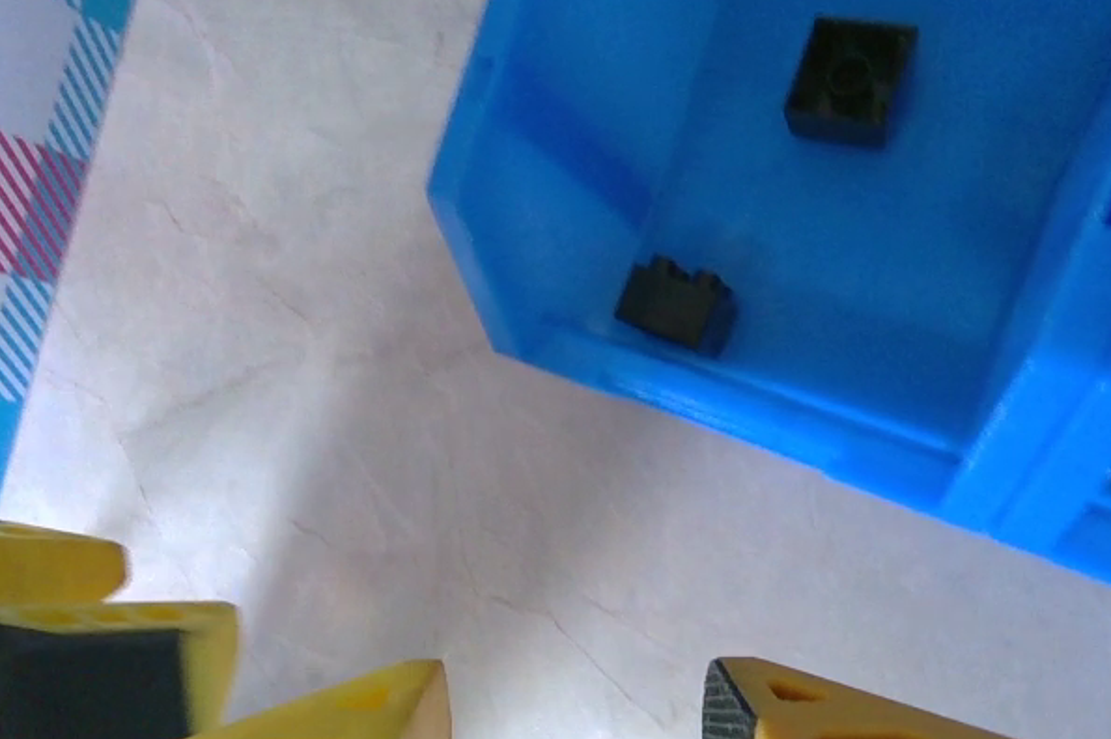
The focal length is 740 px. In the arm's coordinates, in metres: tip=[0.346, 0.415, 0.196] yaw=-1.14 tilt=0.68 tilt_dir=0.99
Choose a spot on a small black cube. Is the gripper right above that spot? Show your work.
Small black cube: pixel (846, 84)
Spot straight below the gripper: (780, 570)
Offset right in the image ~ 0.032 m
Offset up in the image ~ 0.155 m
Image right, in the arm's axes = (cos(yaw), sin(yaw)) = (cos(-1.14), sin(-1.14)) = (0.418, -0.909)
Image up, in the arm's axes = (-sin(yaw), cos(yaw)) = (0.909, 0.418)
Move = offset right * image right + offset up * image up = 0.032 * (0.418, -0.909) + 0.155 * (0.909, 0.418) = (0.154, 0.036) m
Target = tip + move = (0.346, 0.415) + (0.154, 0.036) = (0.500, 0.451) m
Distance to move = sqrt(0.154**2 + 0.036**2) = 0.158 m
Lined up (within 0.02 m)? 0.158 >= 0.02, so no
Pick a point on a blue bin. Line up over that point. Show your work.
Blue bin: pixel (934, 316)
Spot straight below the gripper: (780, 570)
Offset right in the image ~ 0.053 m
Offset up in the image ~ 0.082 m
Image right, in the arm's axes = (cos(yaw), sin(yaw)) = (cos(-1.14), sin(-1.14)) = (0.418, -0.909)
Image up, in the arm's axes = (-sin(yaw), cos(yaw)) = (0.909, 0.418)
Move = offset right * image right + offset up * image up = 0.053 * (0.418, -0.909) + 0.082 * (0.909, 0.418) = (0.097, -0.014) m
Target = tip + move = (0.346, 0.415) + (0.097, -0.014) = (0.443, 0.401) m
Distance to move = sqrt(0.097**2 + (-0.014)**2) = 0.098 m
Lined up before the move (within 0.02 m)? 0.098 >= 0.02, so no
